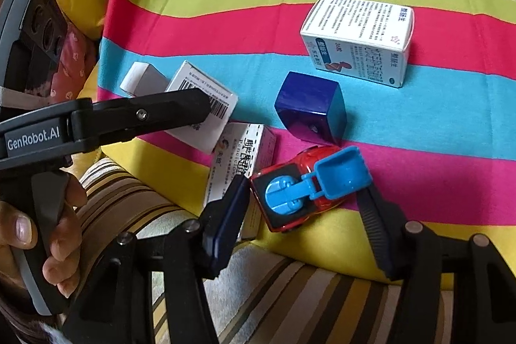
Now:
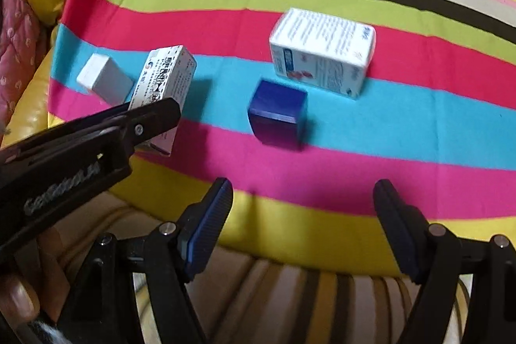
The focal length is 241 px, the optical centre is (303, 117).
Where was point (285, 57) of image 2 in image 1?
[320, 48]
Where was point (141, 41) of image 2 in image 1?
[184, 46]
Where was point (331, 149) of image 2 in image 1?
[373, 144]
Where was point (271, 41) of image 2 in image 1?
[302, 32]
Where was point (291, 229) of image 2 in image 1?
[327, 231]
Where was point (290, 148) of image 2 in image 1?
[327, 144]
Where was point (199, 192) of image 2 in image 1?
hidden
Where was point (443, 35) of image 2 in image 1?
[492, 12]
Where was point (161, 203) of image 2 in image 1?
[200, 201]
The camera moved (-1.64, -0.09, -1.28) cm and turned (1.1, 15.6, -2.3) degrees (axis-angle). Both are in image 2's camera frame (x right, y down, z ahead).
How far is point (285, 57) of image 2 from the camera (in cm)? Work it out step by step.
Same point in image 1: (320, 48)
Lens distortion: small
Without the rotation = (320, 48) rotated by (-1.1, -15.6, 2.3) degrees = (257, 51)
Parallax in x = 257 - 285 = -28 px
Pixels from centre = 257 - 303 = -46 px
Depth = (focal length * move right - pixels from centre * move ahead) / parallax = (241 * (-1.64) - (-46) * (-1.28)) / (-28) = (-395.24 - 58.88) / (-28) = -454.12 / (-28) = 16.2 cm
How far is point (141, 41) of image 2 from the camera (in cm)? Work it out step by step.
Same point in image 1: (184, 46)
Lens distortion: too large to triangulate
Estimated depth ~ 22.0 cm
